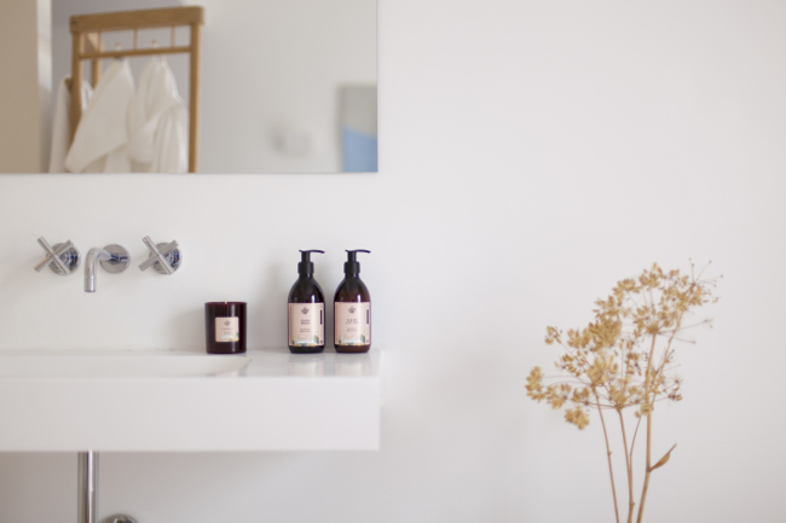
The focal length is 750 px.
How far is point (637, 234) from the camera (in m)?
1.446
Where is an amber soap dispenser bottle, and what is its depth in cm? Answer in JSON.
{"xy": [352, 309], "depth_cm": 132.7}
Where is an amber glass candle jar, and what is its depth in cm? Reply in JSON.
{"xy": [225, 327], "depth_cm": 133.9}
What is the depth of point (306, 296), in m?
1.338
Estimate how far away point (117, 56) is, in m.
1.453
